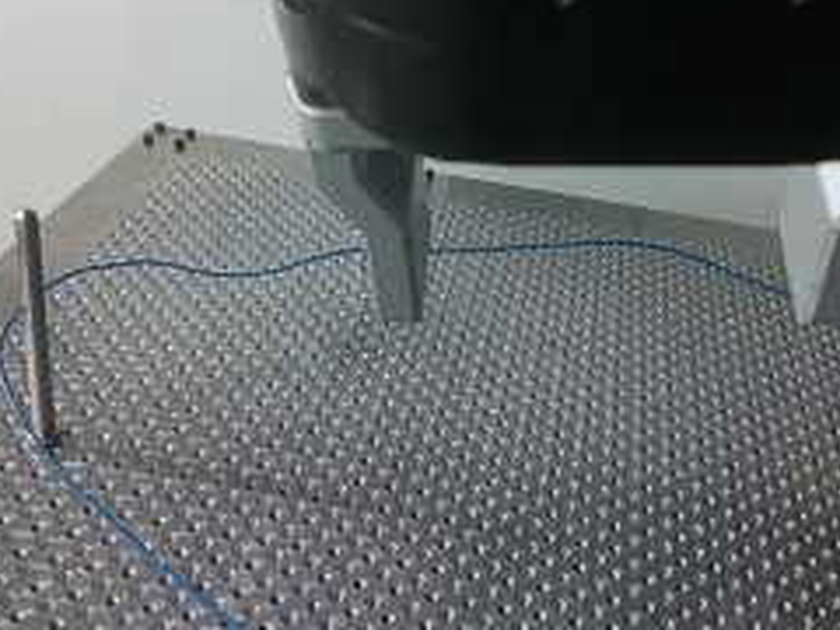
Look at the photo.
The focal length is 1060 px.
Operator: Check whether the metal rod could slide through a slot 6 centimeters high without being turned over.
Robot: no
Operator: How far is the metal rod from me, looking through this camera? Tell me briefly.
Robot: The camera is 58.1 centimeters from the metal rod.
